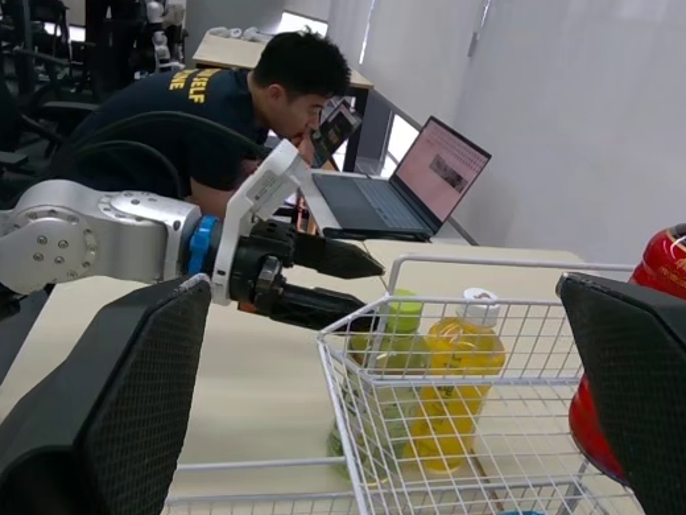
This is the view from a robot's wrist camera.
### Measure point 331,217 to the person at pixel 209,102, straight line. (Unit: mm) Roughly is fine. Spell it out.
Three hundred fifty-five millimetres

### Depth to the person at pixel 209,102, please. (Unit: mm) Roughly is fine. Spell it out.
One thousand sixty-six millimetres

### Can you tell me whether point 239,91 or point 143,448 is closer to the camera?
Point 143,448

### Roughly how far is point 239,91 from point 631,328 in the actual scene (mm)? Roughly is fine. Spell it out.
One thousand ninety-five millimetres

